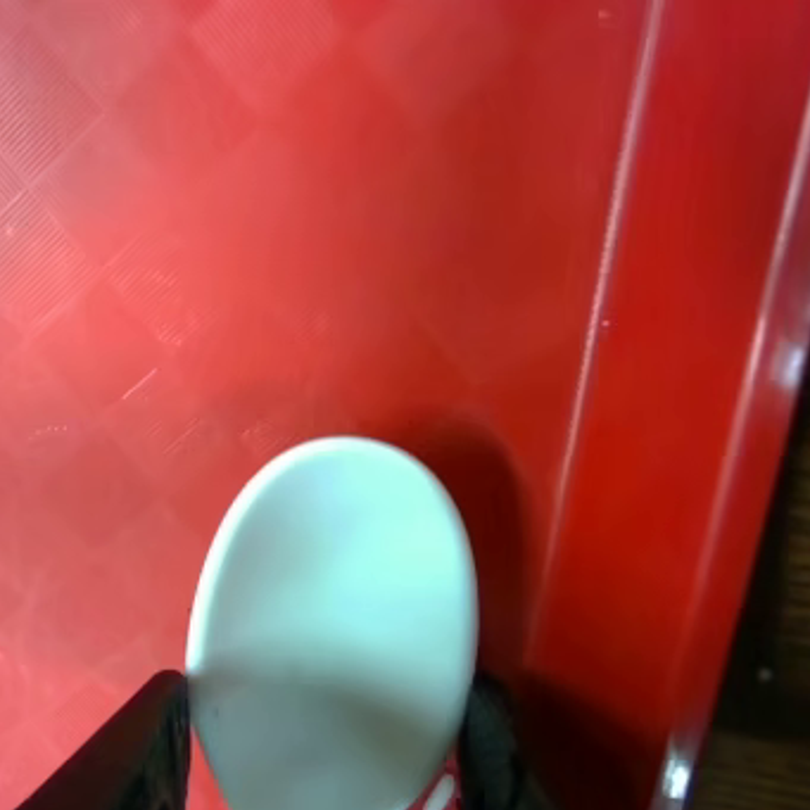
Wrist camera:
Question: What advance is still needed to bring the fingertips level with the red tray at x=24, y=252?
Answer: Approx. 1.9 centimeters.

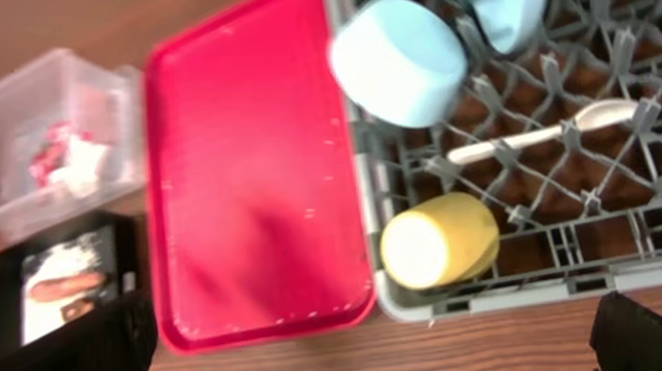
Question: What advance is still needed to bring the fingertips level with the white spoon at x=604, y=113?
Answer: Approx. 27.8 centimeters.

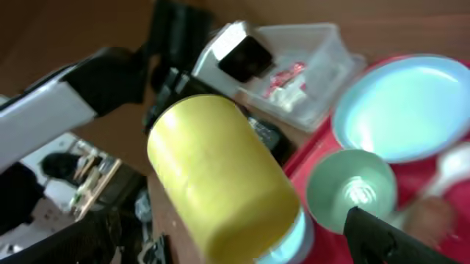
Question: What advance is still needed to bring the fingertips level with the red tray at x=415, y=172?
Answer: Approx. 18.8 centimeters.

